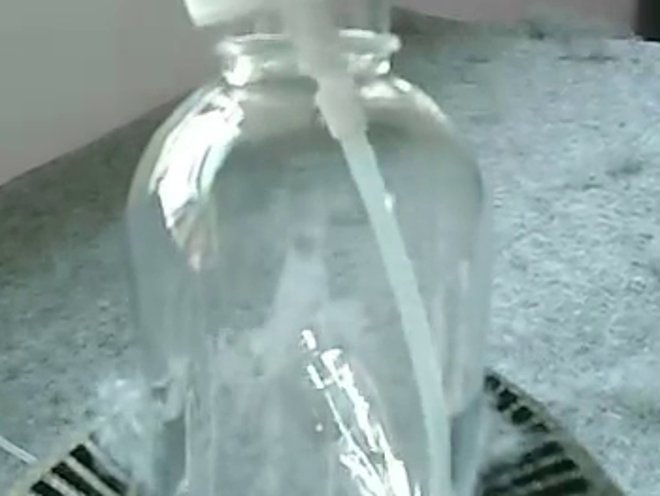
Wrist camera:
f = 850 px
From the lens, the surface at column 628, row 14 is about 121 centimeters away.
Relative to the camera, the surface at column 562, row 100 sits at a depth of 56 centimeters.
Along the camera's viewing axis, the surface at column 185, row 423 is 11 centimeters out.
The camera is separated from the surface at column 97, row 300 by 40 centimeters.
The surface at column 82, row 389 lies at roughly 34 centimeters from the camera.
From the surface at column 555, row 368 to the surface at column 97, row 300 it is 21 centimeters.
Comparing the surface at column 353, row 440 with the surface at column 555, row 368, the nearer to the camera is the surface at column 353, row 440.
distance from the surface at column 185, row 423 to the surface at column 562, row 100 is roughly 49 centimeters
